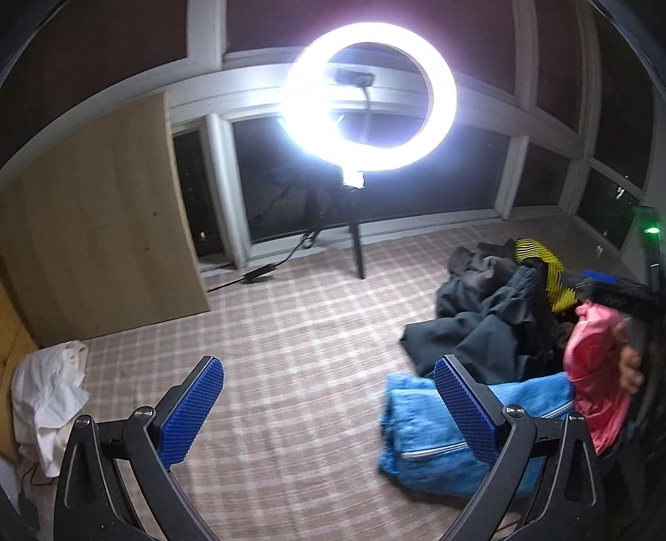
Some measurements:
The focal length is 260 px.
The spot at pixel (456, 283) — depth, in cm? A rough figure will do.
Estimated at 40 centimetres.

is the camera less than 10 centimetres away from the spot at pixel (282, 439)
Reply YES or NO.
NO

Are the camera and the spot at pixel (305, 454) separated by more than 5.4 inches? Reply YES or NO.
YES

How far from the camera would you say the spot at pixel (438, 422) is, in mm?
Depth: 249 millimetres.

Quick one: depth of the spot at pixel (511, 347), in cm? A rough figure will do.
It's roughly 27 centimetres from the lens.

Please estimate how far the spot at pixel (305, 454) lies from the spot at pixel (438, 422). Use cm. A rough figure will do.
That's roughly 17 centimetres.

